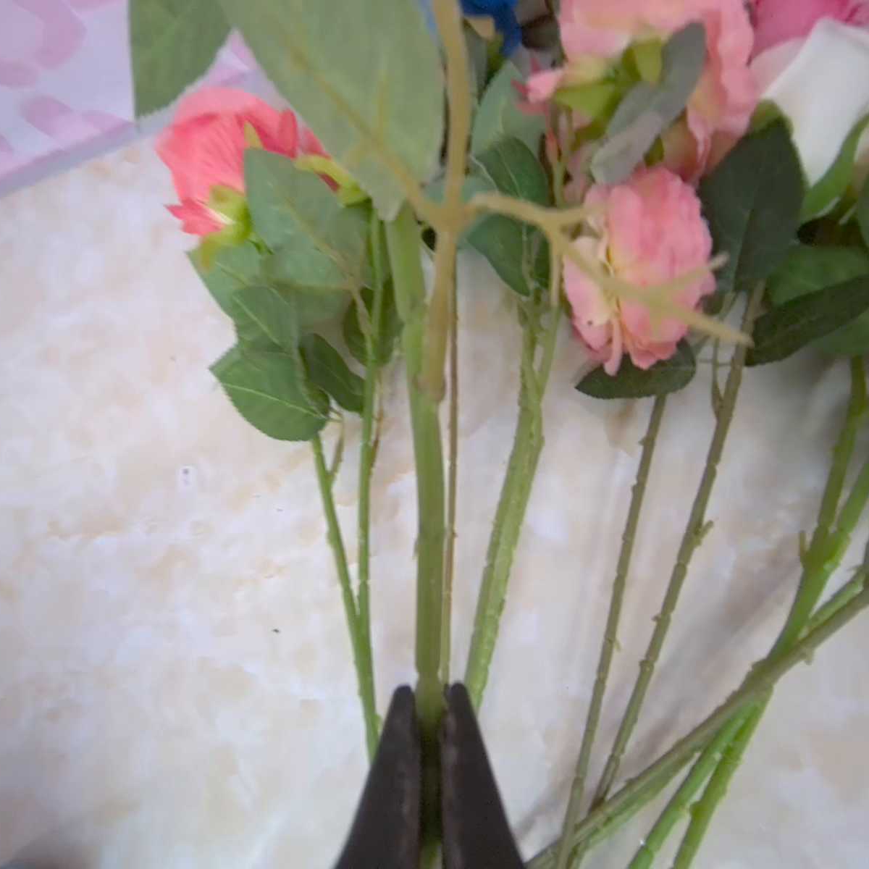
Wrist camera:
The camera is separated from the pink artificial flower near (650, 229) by 163mm.
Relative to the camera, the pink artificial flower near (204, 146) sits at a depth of 234mm.
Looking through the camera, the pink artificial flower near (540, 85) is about 184mm away.
